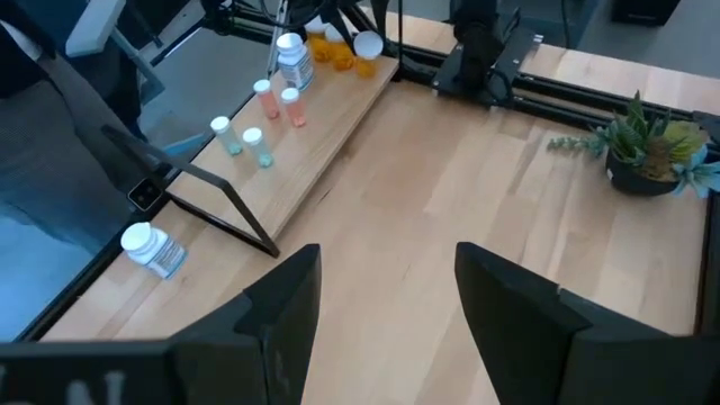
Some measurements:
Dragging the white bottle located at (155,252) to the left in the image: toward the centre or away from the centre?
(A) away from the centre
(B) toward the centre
A
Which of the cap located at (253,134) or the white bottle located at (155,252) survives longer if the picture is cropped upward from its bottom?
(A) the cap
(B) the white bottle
A
